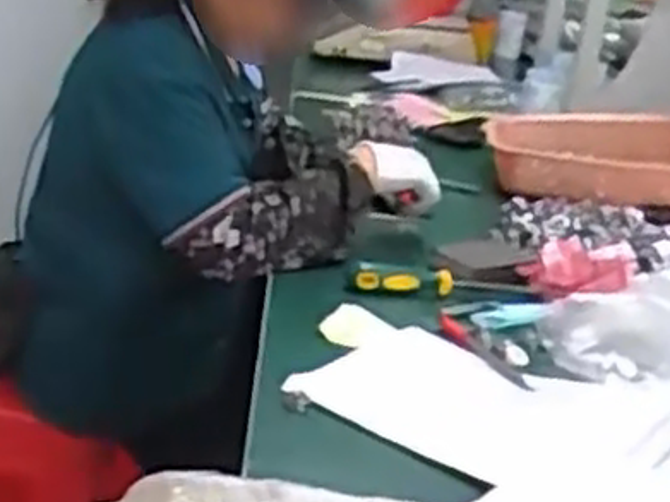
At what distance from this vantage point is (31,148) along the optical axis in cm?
143.8

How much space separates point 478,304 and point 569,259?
0.393 ft

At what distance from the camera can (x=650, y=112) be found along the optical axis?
1692 millimetres

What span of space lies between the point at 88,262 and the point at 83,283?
0.094ft

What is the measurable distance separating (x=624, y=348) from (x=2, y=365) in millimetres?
764

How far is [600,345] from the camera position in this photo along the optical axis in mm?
1140

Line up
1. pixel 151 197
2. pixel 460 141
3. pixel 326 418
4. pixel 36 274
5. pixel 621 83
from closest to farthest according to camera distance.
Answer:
pixel 326 418
pixel 151 197
pixel 36 274
pixel 621 83
pixel 460 141

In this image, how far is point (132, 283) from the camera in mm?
1338

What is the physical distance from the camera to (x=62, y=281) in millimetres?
1423

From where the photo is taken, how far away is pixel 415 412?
39.10 inches

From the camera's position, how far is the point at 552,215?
143.4cm

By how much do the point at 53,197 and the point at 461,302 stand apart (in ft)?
1.68

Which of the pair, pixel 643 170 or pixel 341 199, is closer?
pixel 341 199

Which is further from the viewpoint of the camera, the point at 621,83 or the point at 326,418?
the point at 621,83

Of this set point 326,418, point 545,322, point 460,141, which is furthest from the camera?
point 460,141

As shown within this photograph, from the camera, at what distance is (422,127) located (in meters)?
1.88

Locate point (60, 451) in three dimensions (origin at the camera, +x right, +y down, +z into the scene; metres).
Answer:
(-0.341, 0.251, 1.462)

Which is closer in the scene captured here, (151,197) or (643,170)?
(151,197)

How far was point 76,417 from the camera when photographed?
142.4 cm

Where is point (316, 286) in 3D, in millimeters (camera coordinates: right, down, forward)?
(-21, 38, 1260)

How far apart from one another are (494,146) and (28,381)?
0.68 metres

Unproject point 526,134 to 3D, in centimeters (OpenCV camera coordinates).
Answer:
(25.9, -16.1, 168.0)

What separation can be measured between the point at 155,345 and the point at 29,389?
8.71 inches
